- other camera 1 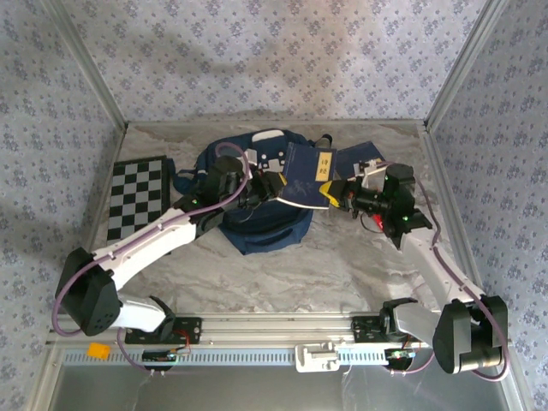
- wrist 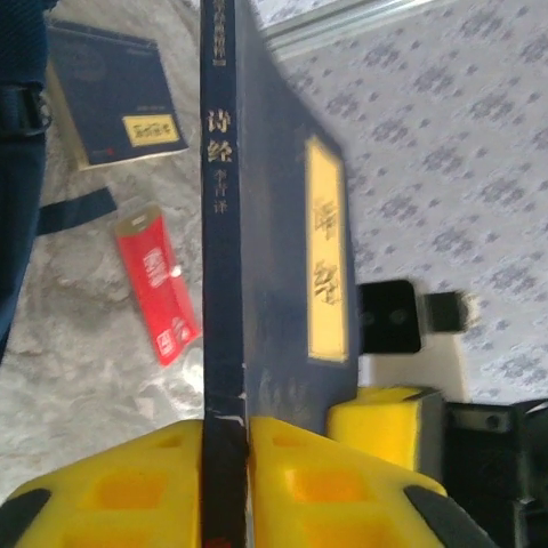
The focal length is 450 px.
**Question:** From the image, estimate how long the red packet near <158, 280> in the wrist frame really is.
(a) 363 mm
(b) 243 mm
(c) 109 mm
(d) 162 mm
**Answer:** (d) 162 mm

